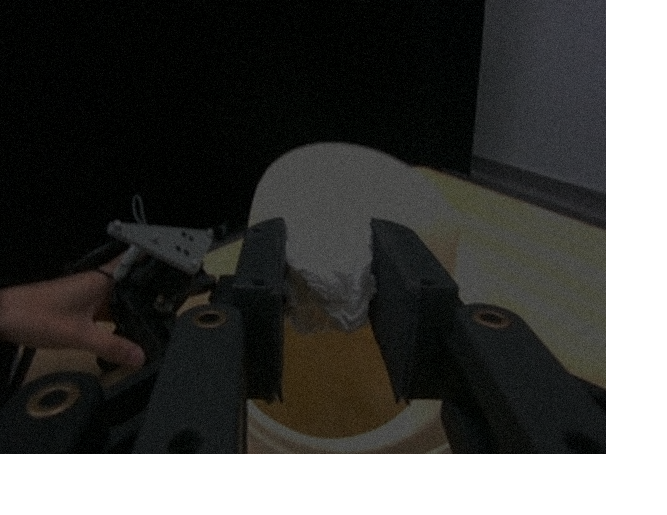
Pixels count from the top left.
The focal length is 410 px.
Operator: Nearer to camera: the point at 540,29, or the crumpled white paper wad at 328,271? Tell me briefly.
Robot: The crumpled white paper wad at 328,271 sits closer.
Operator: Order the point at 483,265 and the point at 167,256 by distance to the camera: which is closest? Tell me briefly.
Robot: Should be the point at 167,256.
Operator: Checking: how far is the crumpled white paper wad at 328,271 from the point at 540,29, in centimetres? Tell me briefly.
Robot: approx 168.3 cm
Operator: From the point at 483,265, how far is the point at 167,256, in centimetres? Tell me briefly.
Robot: ~32.1 cm
